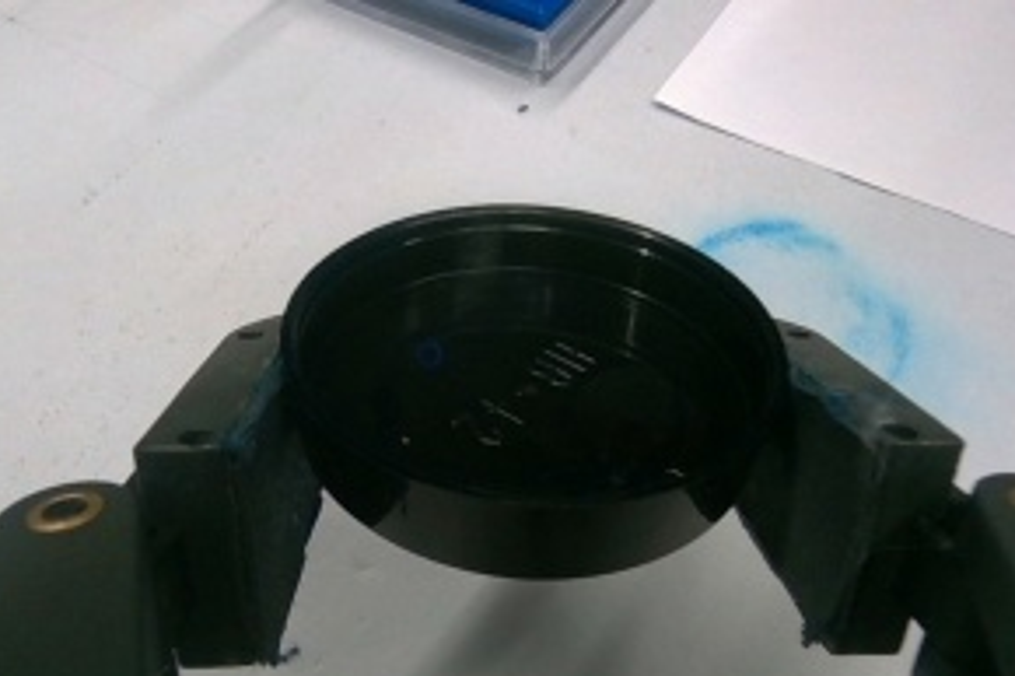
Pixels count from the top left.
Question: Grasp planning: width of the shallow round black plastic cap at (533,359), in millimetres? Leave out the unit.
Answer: 56

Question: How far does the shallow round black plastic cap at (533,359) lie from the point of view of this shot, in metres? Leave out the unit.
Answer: 0.102

